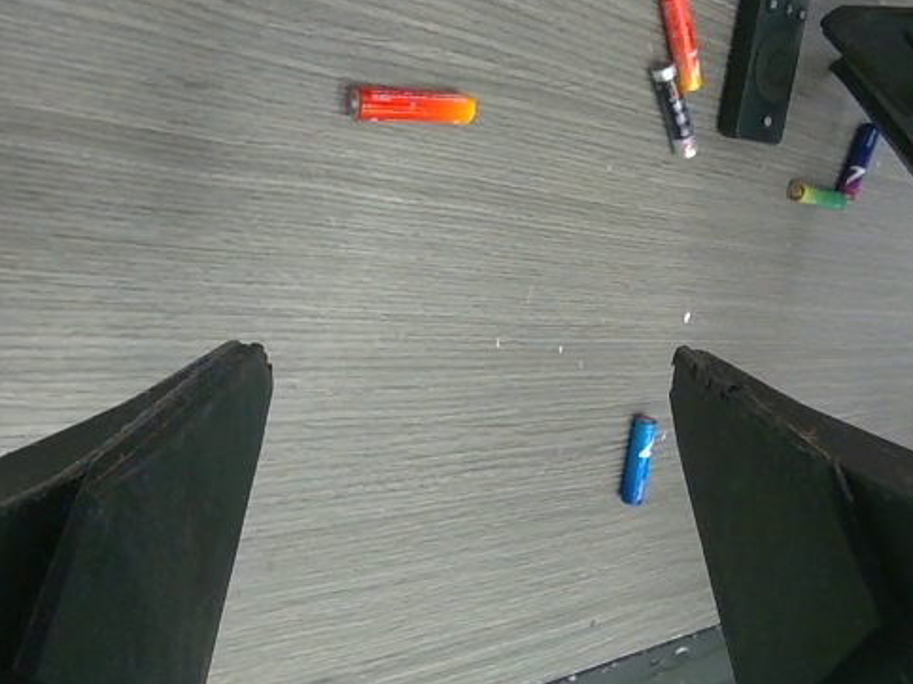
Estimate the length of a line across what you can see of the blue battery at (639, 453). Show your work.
True size ≈ 4.5 cm
Endpoints: (630, 505), (647, 416)
Size in the image = sqrt((647 - 630)^2 + (505 - 416)^2) = 91 px
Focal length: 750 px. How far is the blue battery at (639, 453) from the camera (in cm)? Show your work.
Depth = focal length * true size / size in the image = 750 * 4.5 / 91 = 37.1 cm
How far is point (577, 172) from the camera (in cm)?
29.7
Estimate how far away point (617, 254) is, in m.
0.321
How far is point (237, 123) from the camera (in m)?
0.216
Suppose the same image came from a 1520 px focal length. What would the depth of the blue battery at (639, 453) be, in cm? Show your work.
Depth = focal length * true size / size in the image = 1520 * 4.5 / 91 = 75.2 cm
